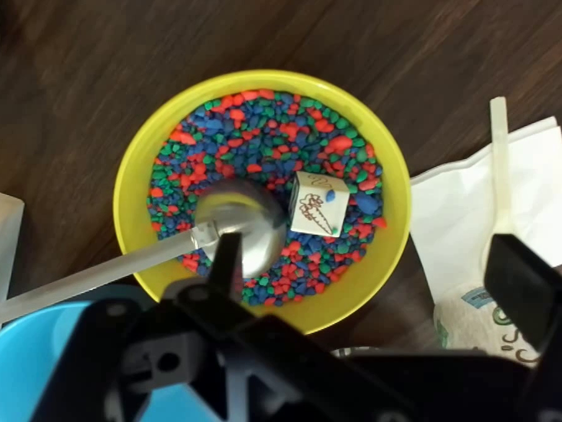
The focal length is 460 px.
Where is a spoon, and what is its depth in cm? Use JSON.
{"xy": [237, 206], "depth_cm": 27.6}
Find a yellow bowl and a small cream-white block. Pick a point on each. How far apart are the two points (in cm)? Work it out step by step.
Yellow bowl: pixel (325, 308), depth ≈ 30.8 cm
Small cream-white block: pixel (320, 191), depth ≈ 26.6 cm
Gap across the image ≈ 7.8 cm
Depth gap = 30.8 − 26.6 = 4.2 cm
Total distance = √(gap across the image² + depth gap²) = √(7.8² + 4.2²) = 8.9 cm
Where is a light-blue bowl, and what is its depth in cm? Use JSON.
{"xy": [19, 357], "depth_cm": 33.7}
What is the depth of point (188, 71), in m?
0.30
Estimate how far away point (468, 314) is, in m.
0.34
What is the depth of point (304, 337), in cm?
9.1
